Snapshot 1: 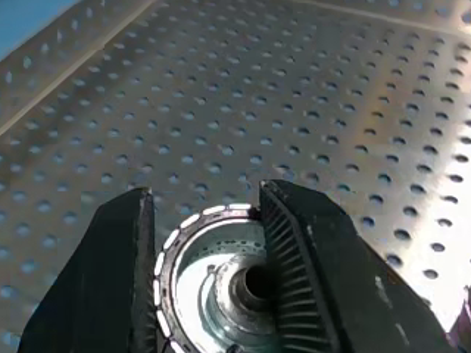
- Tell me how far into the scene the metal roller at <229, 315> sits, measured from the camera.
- Maybe 9.1 cm.
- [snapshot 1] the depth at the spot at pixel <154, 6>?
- Approximately 41.4 cm.
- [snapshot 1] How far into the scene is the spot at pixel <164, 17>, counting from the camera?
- Depth: 40.6 cm.
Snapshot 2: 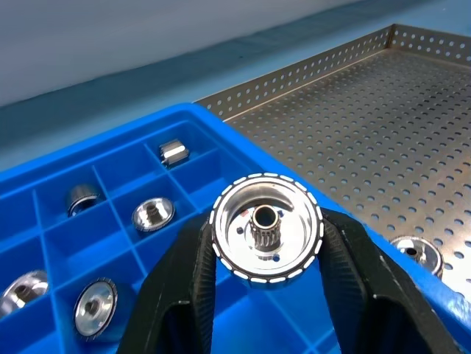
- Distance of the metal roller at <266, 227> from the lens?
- I'd say 9.0 cm.
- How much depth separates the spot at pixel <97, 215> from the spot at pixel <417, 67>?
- It's 24.0 cm farther away.
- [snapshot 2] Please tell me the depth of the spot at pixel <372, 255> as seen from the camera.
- Approximately 7.1 cm.
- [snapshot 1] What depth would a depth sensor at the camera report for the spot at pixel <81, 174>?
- Depth: 29.8 cm.
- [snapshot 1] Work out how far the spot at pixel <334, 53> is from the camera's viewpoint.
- Close to 37.9 cm.
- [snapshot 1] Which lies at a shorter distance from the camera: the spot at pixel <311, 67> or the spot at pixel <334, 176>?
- The spot at pixel <334, 176>, I think.
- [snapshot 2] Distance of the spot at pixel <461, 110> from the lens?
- The spot at pixel <461, 110> sits about 35.8 cm away.
